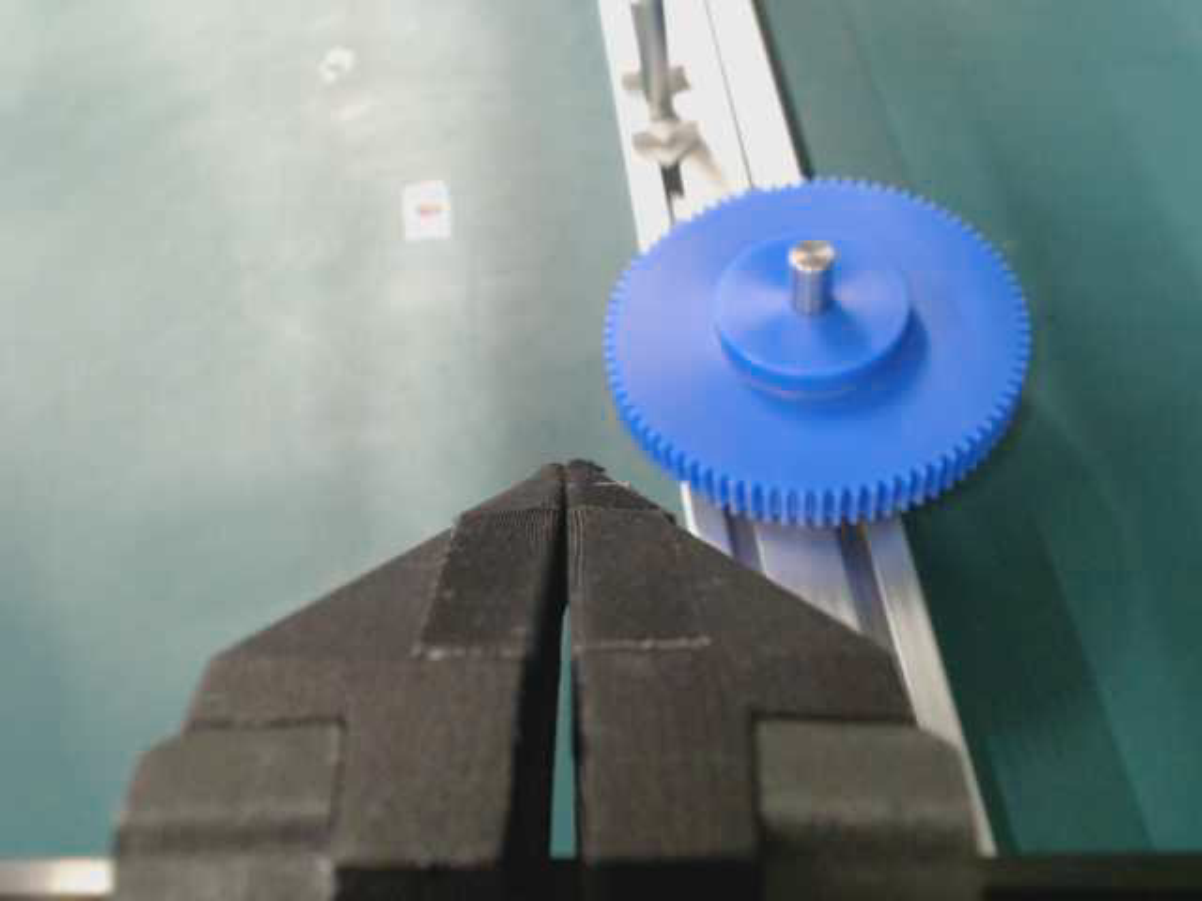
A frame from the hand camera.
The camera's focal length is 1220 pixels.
**Am I right that the large gear is wider than 25 cm?**
No.

**What's the z-distance of the large gear from the camera, in centimetres?**
Approx. 31.5 cm.

